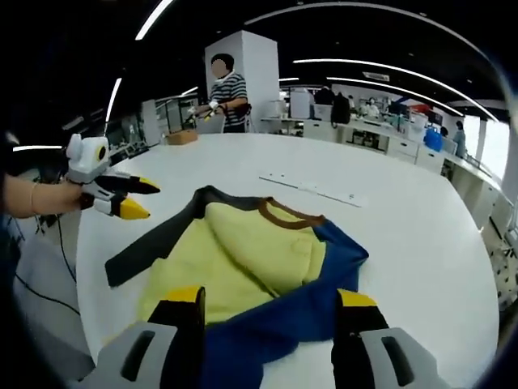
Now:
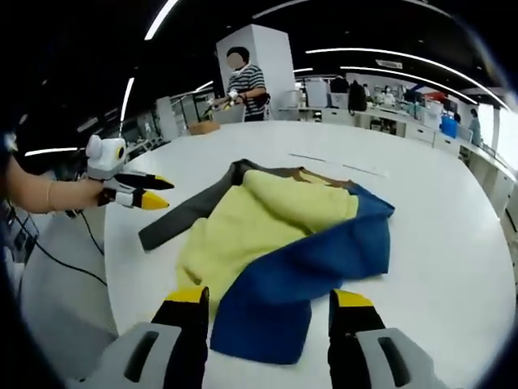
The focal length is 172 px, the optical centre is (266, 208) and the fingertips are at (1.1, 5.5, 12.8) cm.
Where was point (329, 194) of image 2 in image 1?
[291, 246]
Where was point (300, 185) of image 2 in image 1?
[262, 228]
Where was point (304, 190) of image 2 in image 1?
[266, 235]
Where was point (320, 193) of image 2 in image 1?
[283, 242]
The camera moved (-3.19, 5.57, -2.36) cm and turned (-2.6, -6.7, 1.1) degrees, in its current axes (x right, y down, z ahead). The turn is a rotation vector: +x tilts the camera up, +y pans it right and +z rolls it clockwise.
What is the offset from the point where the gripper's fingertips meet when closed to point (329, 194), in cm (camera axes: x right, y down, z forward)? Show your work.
In image 1: (291, 246)
Lens distortion: small
Corrected for the turn = (291, 246) rotated by (2.6, 6.7, -1.1) degrees = (312, 238)
Shift in y = 238 - 194 = 44 px
Pixels from centre = 238 - 208 = 30 px
Depth = (focal length × move down - pixels from centre × move ahead) / shift = (172 × 5.57 - 30 × (-2.36)) / 44 = (958.04 - (-70.8)) / 44 = 1028.84 / 44 = 23.4 cm
Right of the camera ≈ 9.0 cm
Down from the camera ≈ -2.0 cm
From the fingertips = (right, down, depth) - fingertips = (9.0, -2.0, 23.4) - (1.1, 5.5, 12.8) = (7.9, -7.5, 10.6) cm
Between the fingers? no
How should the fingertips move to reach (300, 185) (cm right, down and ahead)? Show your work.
In image 1: (262, 228)
Lens distortion: small
Corrected for the turn = (262, 228) rotated by (2.6, 6.7, -1.1) degrees = (282, 220)
Shift in y = 220 - 185 = 35 px
Pixels from centre = 220 - 208 = 12 px
Depth = (focal length × move down - pixels from centre × move ahead) / shift = (172 × 5.57 - 12 × (-2.36)) / 35 = (958.04 - (-28.32)) / 35 = 986.36 / 35 = 28.2 cm
Right of the camera ≈ 5.8 cm
Down from the camera ≈ -4.0 cm
From the fingertips = (right, down, depth) - fingertips = (5.8, -4.0, 28.2) - (1.1, 5.5, 12.8) = (4.7, -9.5, 15.4) cm
Between the fingers? no
